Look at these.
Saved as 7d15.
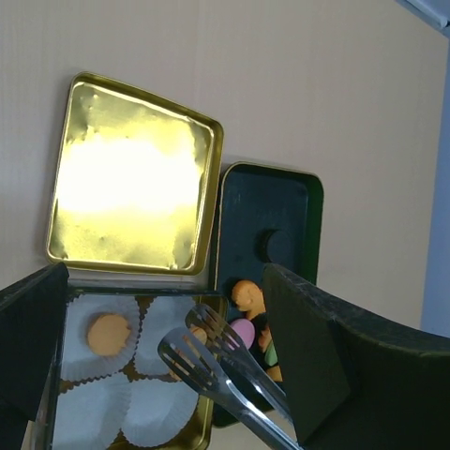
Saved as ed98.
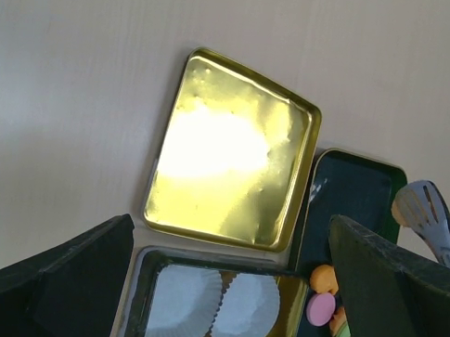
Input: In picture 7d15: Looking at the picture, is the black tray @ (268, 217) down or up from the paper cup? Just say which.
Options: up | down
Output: up
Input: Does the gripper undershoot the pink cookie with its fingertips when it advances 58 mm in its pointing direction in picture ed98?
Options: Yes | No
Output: Yes
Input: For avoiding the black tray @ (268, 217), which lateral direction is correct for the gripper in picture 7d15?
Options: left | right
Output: left
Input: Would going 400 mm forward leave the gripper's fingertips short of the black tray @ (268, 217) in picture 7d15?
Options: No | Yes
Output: No
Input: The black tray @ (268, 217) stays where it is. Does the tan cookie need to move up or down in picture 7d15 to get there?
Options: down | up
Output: up
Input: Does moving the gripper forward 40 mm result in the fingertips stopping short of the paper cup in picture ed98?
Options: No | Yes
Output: Yes
